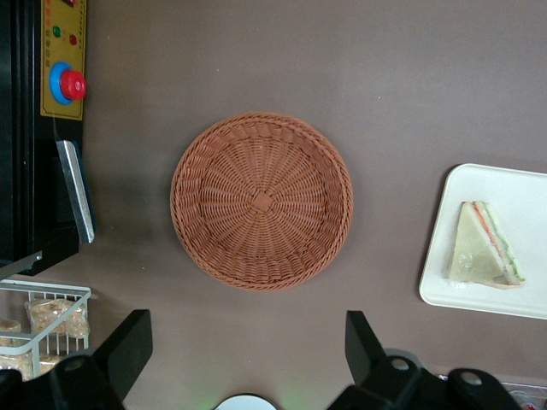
Is the cream tray near column 521, row 184 less than 0.2m from the camera? No
Is the sandwich near column 482, row 252 less than 0.2m from the camera? No
Is the reddish-brown wicker basket near column 261, row 202 less than 1m from the camera? Yes
Is point column 58, row 178 less than 0.73m from the camera? Yes
Is point column 68, row 370 less than 0.05m from the camera? No
